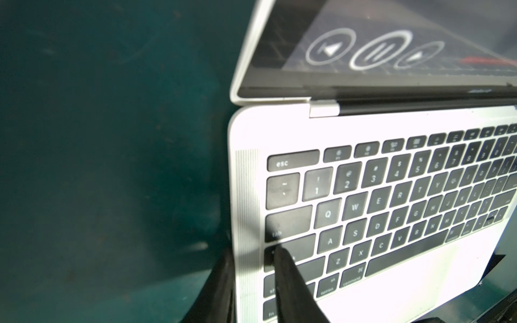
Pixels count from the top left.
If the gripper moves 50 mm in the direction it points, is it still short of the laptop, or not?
no
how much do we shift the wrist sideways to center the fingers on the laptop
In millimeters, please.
57 mm right
